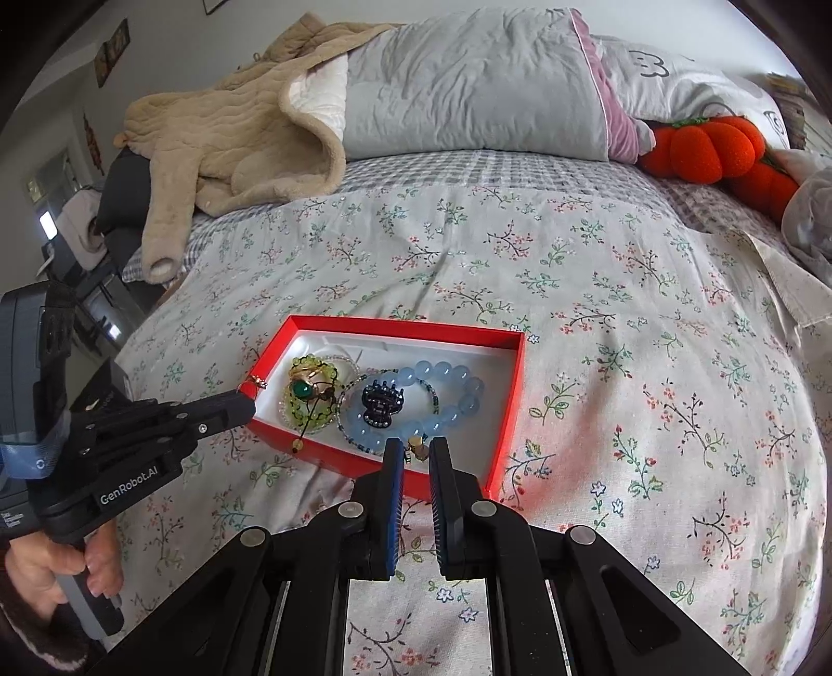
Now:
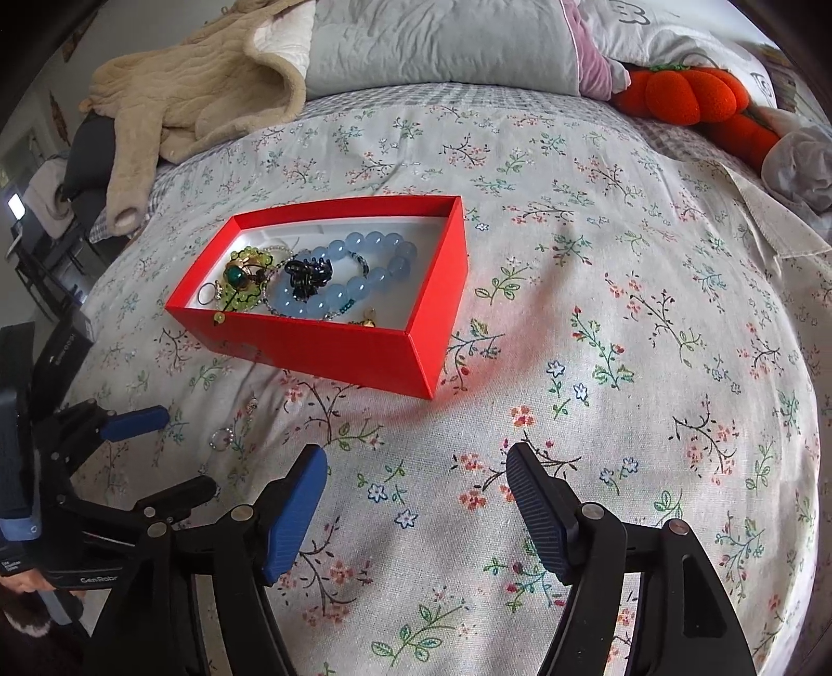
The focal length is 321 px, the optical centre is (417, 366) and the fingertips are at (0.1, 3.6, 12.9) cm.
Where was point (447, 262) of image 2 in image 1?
[514, 402]
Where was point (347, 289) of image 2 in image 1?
[423, 426]
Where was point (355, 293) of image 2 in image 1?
[430, 431]
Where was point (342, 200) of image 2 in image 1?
[407, 322]
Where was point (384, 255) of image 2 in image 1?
[453, 388]
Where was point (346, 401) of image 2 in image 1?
[416, 516]
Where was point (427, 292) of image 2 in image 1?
[503, 442]
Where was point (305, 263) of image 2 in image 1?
[379, 391]
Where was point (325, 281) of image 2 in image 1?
[398, 410]
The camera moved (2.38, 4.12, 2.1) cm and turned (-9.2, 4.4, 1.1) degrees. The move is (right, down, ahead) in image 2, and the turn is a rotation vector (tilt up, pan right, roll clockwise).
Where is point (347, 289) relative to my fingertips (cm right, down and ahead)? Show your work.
Same point in image 1: (423, 426)
Lens distortion: small
With the camera's turn undone = (423, 426) rotated by (9.2, -4.4, -1.1) degrees = (399, 374)
Disparity in y = 374 - 289 = 85 px
Pixels from centre = 374 - 366 = 8 px
Depth = (focal length * move down - pixels from centre * move ahead) / disparity = (321 * 4.12 - 8 * 2.1) / 85 = (1322.52 - 16.8) / 85 = 1305.72 / 85 = 15.4 cm
Right of the camera ≈ -3.5 cm
Down from the camera ≈ -3.8 cm
From the fingertips = (right, down, depth) - fingertips = (-3.5, -3.8, 15.4) - (0.1, 3.6, 12.9) = (-3.6, -7.4, 2.5) cm
Would the fingertips close on that exact spot? no
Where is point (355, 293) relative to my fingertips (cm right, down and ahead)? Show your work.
Same point in image 1: (430, 431)
Lens distortion: small
With the camera's turn undone = (430, 431) rotated by (9.2, -4.4, -1.1) degrees = (406, 379)
Disparity in y = 379 - 293 = 86 px
Pixels from centre = 379 - 366 = 13 px
Depth = (focal length * move down - pixels from centre * move ahead) / disparity = (321 * 4.12 - 13 * 2.1) / 86 = (1322.52 - 27.3) / 86 = 1295.22 / 86 = 15.1 cm
Right of the camera = (x - centre x) * depth / focal length = (355 - 417) * 15.1 / 321 = -2.9 cm
Down from the camera = (y - centre y) * depth / focal length = (293 - 366) * 15.1 / 321 = -3.4 cm
From the fingertips = (right, down, depth) - fingertips = (-2.9, -3.4, 15.1) - (0.1, 3.6, 12.9) = (-3.0, -7.0, 2.2) cm
Would the fingertips close on that exact spot? no
